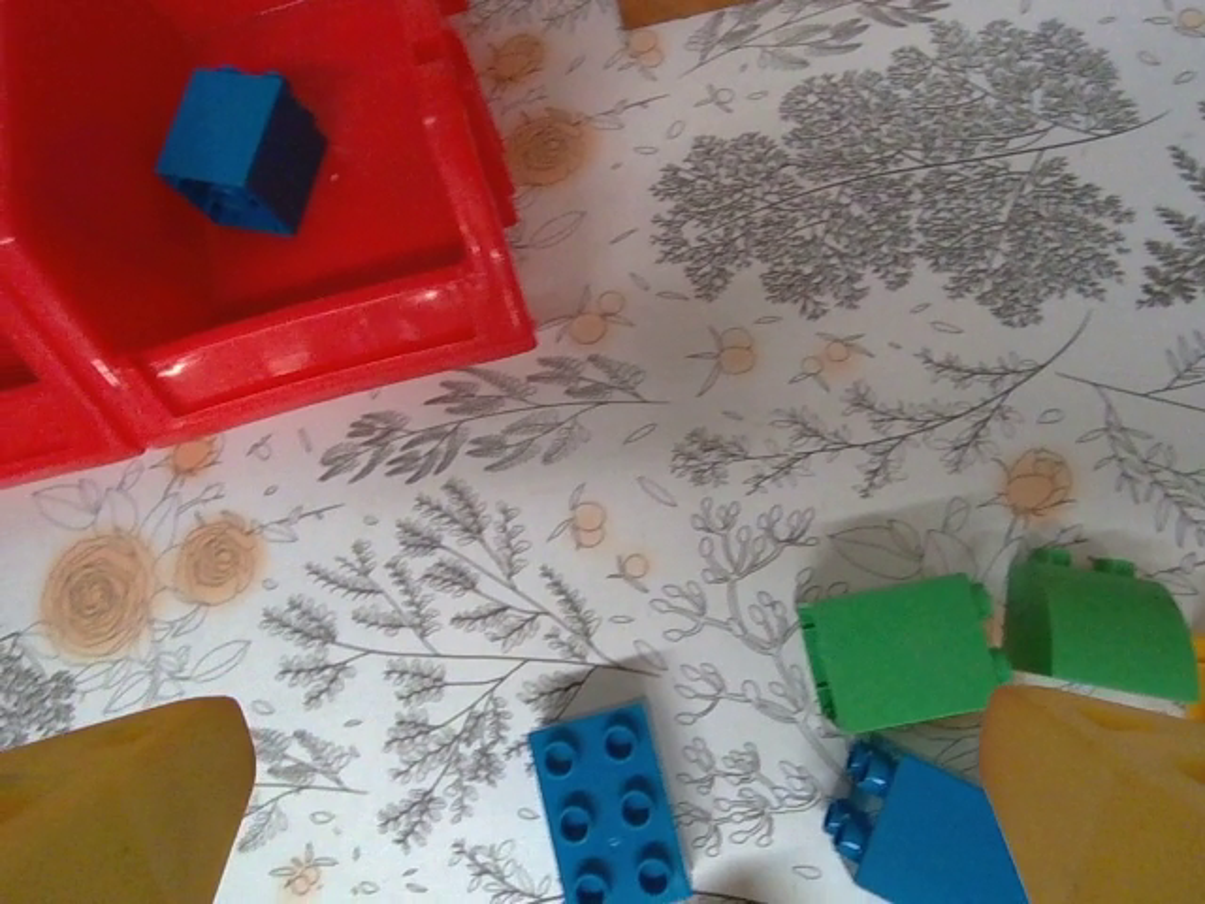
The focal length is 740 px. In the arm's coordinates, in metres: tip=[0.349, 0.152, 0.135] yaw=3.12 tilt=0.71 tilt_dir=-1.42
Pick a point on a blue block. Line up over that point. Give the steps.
Blue block: pixel (932, 829)
Spot straight below the gripper: (674, 683)
Offset right in the image ≈ 0.060 m
Offset up in the image ≈ -0.031 m
Image right, in the arm's axes = (cos(yaw), sin(yaw)) = (cos(3.12), sin(3.12)) = (-1.000, 0.022)
Image up, in the arm's axes = (-sin(yaw), cos(yaw)) = (-0.022, -1.000)
Move = offset right · image right + offset up · image up = 0.060 · (-1.000, 0.022) + (-0.031) · (-0.022, -1.000) = (-0.059, 0.032) m
Goal = tip + move = (0.349, 0.152) + (-0.059, 0.032) = (0.290, 0.184) m
Distance to move = √((-0.059)² + 0.032²) = 0.067 m
Lined up to begin with (within 0.02 m)? 0.067 ≥ 0.02, so no
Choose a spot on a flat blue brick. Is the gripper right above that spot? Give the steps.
Flat blue brick: pixel (607, 801)
Spot straight below the gripper: (674, 683)
Offset right in the image ≈ -0.016 m
Offset up in the image ≈ -0.027 m
Image right, in the arm's axes = (cos(yaw), sin(yaw)) = (cos(3.12), sin(3.12)) = (-1.000, 0.022)
Image up, in the arm's axes = (-sin(yaw), cos(yaw)) = (-0.022, -1.000)
Move = offset right · image right + offset up · image up = -0.016 · (-1.000, 0.022) + (-0.027) · (-0.022, -1.000) = (0.017, 0.027) m
Goal = tip + move = (0.349, 0.152) + (0.017, 0.027) = (0.366, 0.179) m
Distance to move = √(0.017² + 0.027²) = 0.032 m
Lined up (within 0.02 m)? 0.032 ≥ 0.02, so no
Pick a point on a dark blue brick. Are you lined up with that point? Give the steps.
Dark blue brick: pixel (241, 147)
Spot straight below the gripper: (674, 683)
Offset right in the image ≈ -0.123 m
Offset up in the image ≈ 0.160 m
Image right, in the arm's axes = (cos(yaw), sin(yaw)) = (cos(3.12), sin(3.12)) = (-1.000, 0.022)
Image up, in the arm's axes = (-sin(yaw), cos(yaw)) = (-0.022, -1.000)
Move = offset right · image right + offset up · image up = -0.123 · (-1.000, 0.022) + 0.160 · (-0.022, -1.000) = (0.119, -0.163) m
Goal = tip + move = (0.349, 0.152) + (0.119, -0.163) = (0.468, -0.011) m
Distance to move = √(0.119² + (-0.163)²) = 0.202 m
Lined up (within 0.02 m)? 0.202 ≥ 0.02, so no
